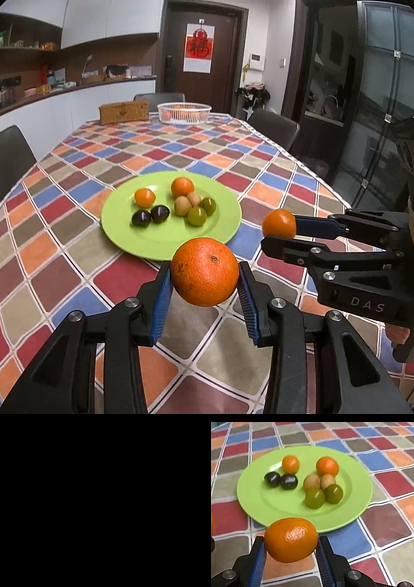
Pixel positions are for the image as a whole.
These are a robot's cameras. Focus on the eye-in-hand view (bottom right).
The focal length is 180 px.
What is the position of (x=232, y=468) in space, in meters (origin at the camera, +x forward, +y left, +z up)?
(0.340, 0.165, 0.072)

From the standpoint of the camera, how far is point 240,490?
26.3cm

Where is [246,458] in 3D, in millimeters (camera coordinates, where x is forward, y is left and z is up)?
(368, 145, 100)

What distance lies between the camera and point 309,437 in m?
0.443

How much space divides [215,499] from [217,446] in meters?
0.230

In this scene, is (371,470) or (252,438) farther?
(252,438)

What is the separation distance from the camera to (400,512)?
26.2 centimetres

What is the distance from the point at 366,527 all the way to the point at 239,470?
261 mm

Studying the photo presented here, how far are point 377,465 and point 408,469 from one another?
7.4 cm

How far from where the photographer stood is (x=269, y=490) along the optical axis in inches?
11.30

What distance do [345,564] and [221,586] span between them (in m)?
0.063

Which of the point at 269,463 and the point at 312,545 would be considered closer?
the point at 312,545

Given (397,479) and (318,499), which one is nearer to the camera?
(318,499)

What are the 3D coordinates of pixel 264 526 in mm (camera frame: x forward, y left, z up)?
(240, 66, -30)

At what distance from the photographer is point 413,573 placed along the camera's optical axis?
190mm

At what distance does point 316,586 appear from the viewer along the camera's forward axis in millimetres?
183

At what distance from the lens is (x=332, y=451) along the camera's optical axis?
0.351 m

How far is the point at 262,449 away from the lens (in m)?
0.402

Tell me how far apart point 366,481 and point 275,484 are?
15.0cm

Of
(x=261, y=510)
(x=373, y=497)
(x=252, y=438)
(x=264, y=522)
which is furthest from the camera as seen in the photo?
(x=252, y=438)

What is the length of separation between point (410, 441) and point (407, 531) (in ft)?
1.169

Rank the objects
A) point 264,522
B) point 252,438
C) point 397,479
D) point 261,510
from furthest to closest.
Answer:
point 252,438
point 397,479
point 261,510
point 264,522

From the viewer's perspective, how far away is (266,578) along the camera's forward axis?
0.613 ft
